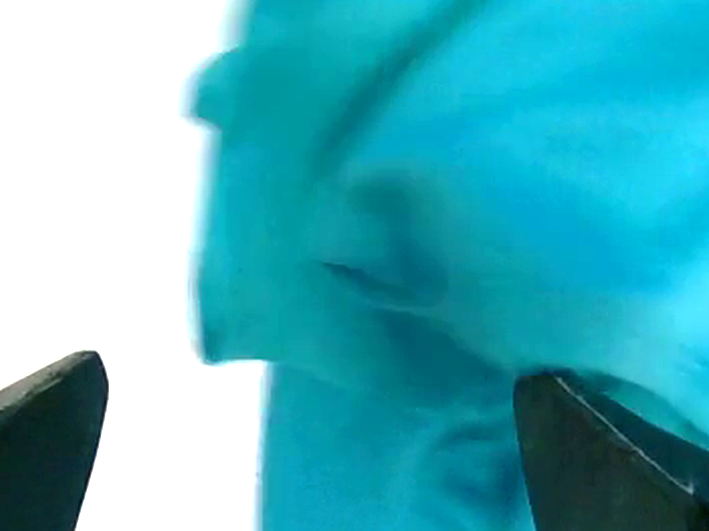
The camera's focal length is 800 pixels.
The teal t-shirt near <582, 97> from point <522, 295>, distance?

~48 millimeters

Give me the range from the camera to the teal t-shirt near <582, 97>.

~179 millimeters

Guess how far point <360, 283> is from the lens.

~196 millimeters

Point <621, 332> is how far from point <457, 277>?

~43 millimeters

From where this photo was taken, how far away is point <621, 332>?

~194 millimeters

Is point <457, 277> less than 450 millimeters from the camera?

yes

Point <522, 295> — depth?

~191 millimeters

